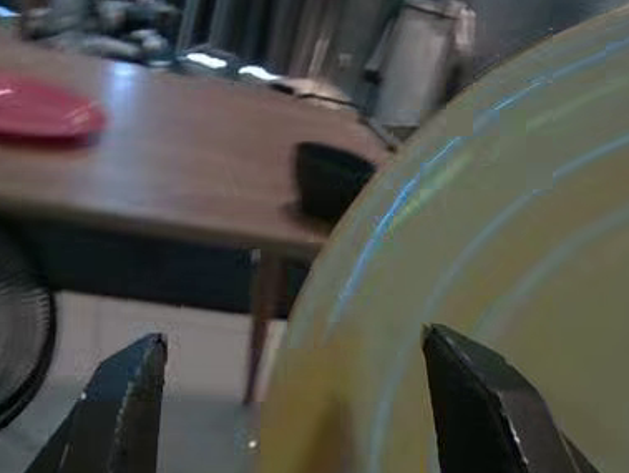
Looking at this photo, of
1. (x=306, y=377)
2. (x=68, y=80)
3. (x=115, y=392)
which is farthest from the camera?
(x=68, y=80)

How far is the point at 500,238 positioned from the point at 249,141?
2.583 ft

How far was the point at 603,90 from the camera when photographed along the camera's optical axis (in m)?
0.14

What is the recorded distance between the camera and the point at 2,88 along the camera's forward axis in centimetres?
79.4

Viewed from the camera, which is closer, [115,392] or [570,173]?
[115,392]

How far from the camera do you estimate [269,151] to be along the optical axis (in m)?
0.89

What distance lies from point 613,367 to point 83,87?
907mm

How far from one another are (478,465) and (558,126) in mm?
72

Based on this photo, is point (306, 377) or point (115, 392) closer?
point (115, 392)

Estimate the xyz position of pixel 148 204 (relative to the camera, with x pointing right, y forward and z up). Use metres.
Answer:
(-0.157, 0.641, 0.030)

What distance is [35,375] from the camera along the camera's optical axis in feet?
2.50

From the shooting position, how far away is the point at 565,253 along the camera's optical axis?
13.1cm

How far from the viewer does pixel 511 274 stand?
5.12 inches

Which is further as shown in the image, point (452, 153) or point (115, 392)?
point (452, 153)

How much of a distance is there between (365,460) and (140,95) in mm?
907

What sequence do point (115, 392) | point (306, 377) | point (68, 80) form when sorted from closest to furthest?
point (115, 392) → point (306, 377) → point (68, 80)

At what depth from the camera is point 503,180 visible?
0.436 feet

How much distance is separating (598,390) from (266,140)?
0.82m

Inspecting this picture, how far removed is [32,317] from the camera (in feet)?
2.49

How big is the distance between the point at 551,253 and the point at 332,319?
4.2 cm

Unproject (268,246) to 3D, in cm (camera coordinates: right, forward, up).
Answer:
(-4.5, 65.1, -1.0)

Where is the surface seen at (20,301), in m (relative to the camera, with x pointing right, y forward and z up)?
(-0.336, 0.755, -0.074)

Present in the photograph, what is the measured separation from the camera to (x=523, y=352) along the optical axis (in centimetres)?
12.9
